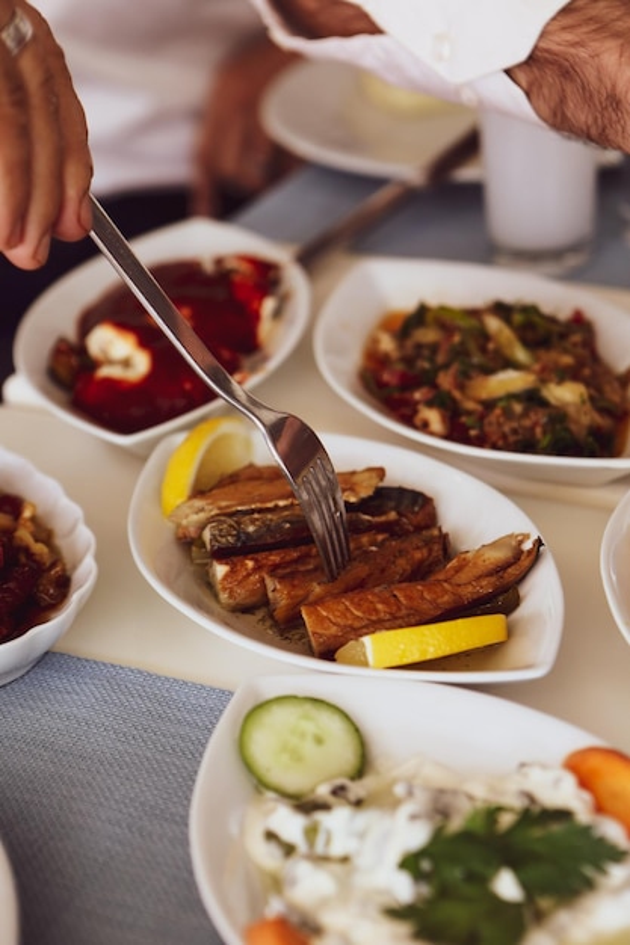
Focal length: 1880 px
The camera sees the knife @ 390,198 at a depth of 43.9 inches.
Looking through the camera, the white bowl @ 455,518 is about 30.9 inches away.
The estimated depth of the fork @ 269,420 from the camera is 30.0 inches.
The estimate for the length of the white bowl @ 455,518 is 6.9 inches.
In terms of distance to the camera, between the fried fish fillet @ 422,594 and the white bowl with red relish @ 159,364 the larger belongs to the white bowl with red relish.
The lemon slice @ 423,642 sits 27.4 inches from the camera.
